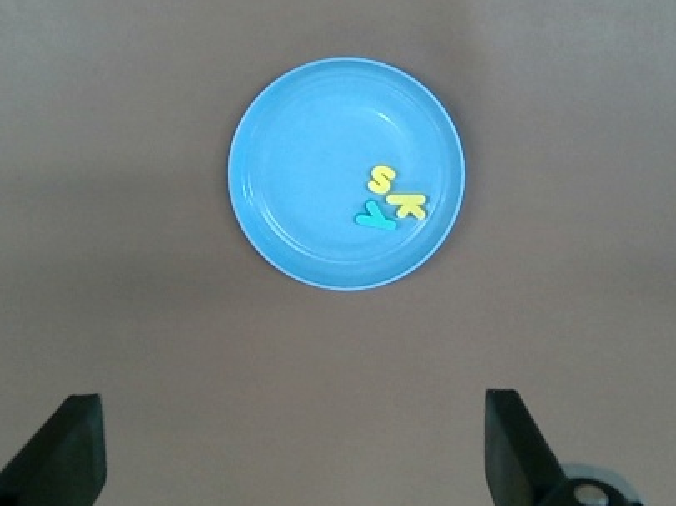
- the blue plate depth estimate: 56.2 centimeters
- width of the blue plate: 19.6 centimeters
